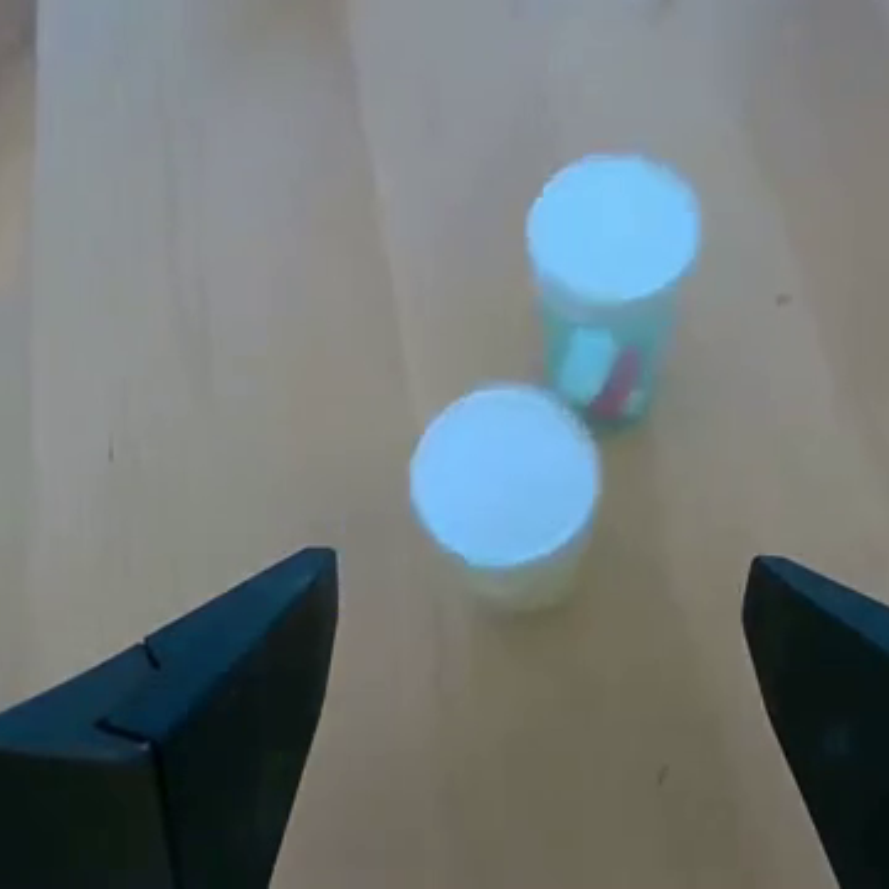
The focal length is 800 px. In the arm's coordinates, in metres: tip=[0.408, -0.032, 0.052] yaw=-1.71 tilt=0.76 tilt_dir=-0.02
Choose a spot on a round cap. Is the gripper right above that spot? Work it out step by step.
Round cap: at (505, 465)
Where the gripper would land: (553, 656)
Gap right in the image ≈ -0.006 m
Gap up in the image ≈ 0.018 m
Image right, in the arm's axes = (cos(yaw), sin(yaw)) = (cos(-1.71), sin(-1.71)) = (-0.139, -0.990)
Image up, in the arm's axes = (-sin(yaw), cos(yaw)) = (0.990, -0.139)
Move = gap right · image right + gap up · image up = -0.006 · (-0.139, -0.990) + 0.018 · (0.990, -0.139) = (0.019, 0.003) m
New position = tip + move = (0.408, -0.032) + (0.019, 0.003) = (0.427, -0.029) m
Length of the move = √(0.019² + 0.003²) = 0.019 m
Lined up (within 0.02 m)? 0.019 < 0.02, so yes
